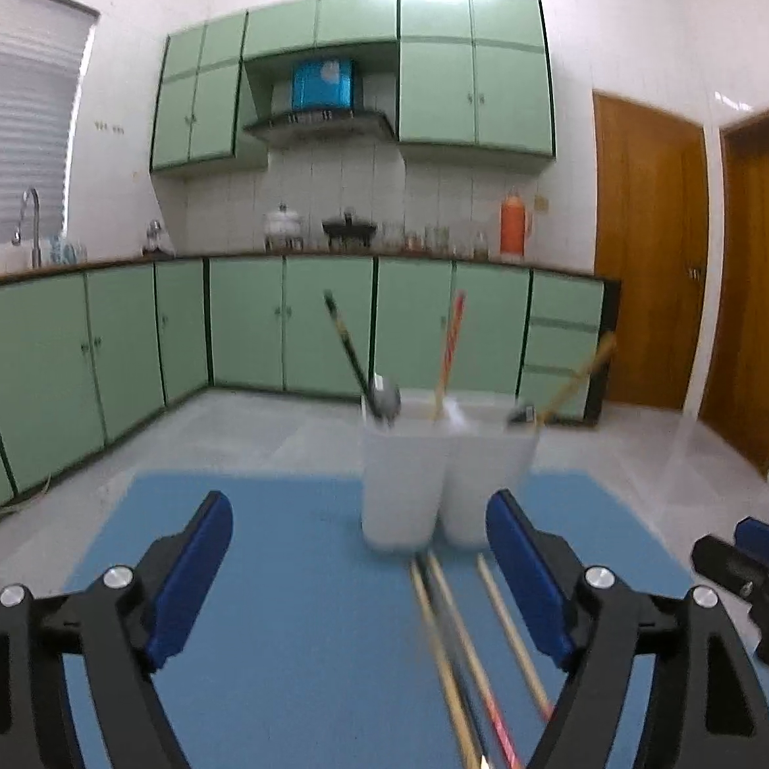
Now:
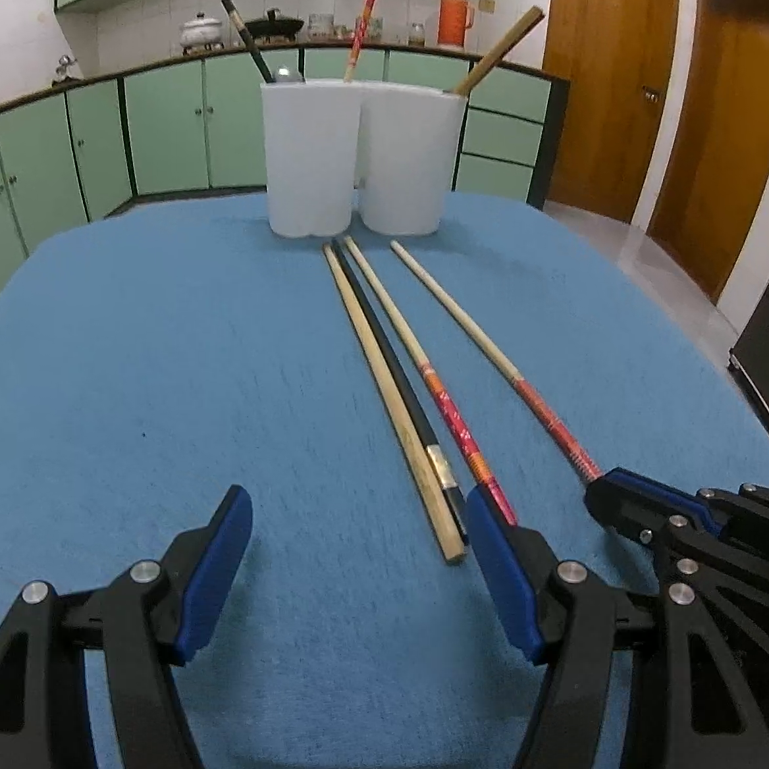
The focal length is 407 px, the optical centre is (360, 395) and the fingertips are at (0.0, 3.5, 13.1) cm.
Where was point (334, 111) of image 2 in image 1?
[428, 456]
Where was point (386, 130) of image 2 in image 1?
[469, 464]
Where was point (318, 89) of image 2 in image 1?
[413, 438]
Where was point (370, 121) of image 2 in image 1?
[455, 461]
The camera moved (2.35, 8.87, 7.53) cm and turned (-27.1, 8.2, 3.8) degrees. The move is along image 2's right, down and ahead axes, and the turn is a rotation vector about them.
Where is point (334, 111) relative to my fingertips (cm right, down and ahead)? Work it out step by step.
In image 1: (428, 456)
Lens distortion: too large to triangulate
Depth ≈ 22.8 cm
Right of the camera ≈ -1.8 cm
Down from the camera ≈ -19.4 cm
From the fingertips = (right, down, depth) - fingertips = (-1.8, -19.4, 22.8) - (0.0, 3.5, 13.1) = (-1.8, -22.9, 9.7) cm
Between the fingers? no
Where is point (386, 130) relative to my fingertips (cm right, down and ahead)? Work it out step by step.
In image 1: (469, 464)
Lens distortion: too large to triangulate
Depth ≈ 24.7 cm
Right of the camera ≈ 1.9 cm
Down from the camera ≈ -19.1 cm
From the fingertips = (right, down, depth) - fingertips = (1.9, -19.1, 24.7) - (0.0, 3.5, 13.1) = (1.9, -22.6, 11.6) cm
Between the fingers? no
